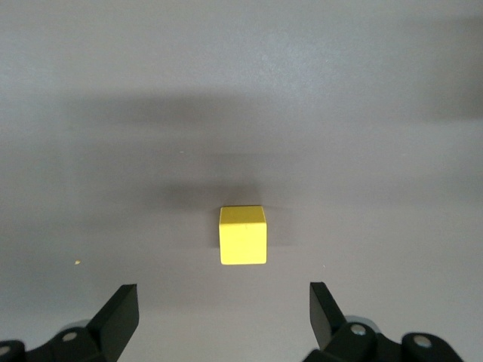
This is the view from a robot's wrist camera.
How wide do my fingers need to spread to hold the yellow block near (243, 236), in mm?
51 mm
